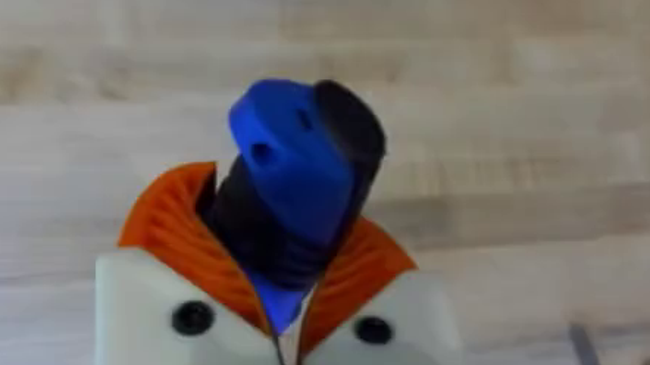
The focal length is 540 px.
**Question:** For this image, determine the depth of the point at x=19, y=152. (Unit: inches) Tell me briefly.
**Answer:** Roughly 15.7 in from the viewpoint.

**Question:** Distance of the point at x=537, y=162 from the lens? (Unit: inches) Tell me briefly.
**Answer:** Roughly 19.7 in.

**Question:** Would the point at x=611, y=164 be more than 48 in from the camera in this shot? (Y/N)
**Answer:** N

**Question:** Say the depth of the point at x=496, y=283. (Unit: inches) Answer in a sentence.
**Answer:** The depth is 18.7 in.

**Question:** How far away does the point at x=131, y=169 sit from the point where this was shot? (Unit: inches) Answer in a sentence.
**Answer:** The camera is 16.4 in from the point at x=131, y=169.

**Question:** So how far away from us is the point at x=350, y=33 in this picture? (Unit: inches) Answer in a sentence.
**Answer:** The point at x=350, y=33 sits about 18.7 in away.

